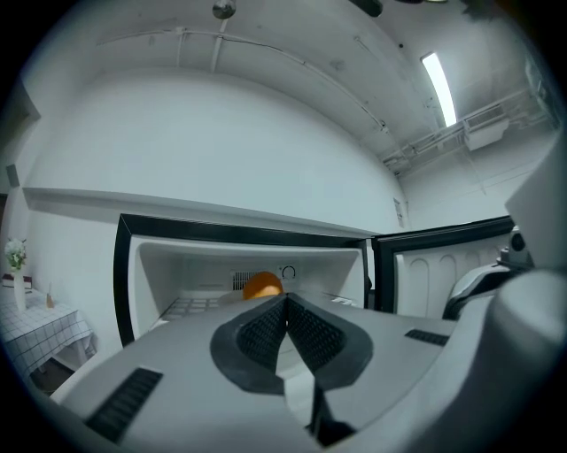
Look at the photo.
**Question:** So how far away from us is the point at (360, 146) in this picture (metres)?
**Answer:** 1.722 m

**Question:** The point at (357, 272) to the point at (326, 227), how far (metres)?
**Answer:** 0.858 m

**Question:** nearer the camera? the point at (243, 149) or the point at (357, 272)
**Answer:** The point at (357, 272)

**Question:** Find the depth of the point at (255, 171). Answer in metres.
**Answer:** 0.852 m

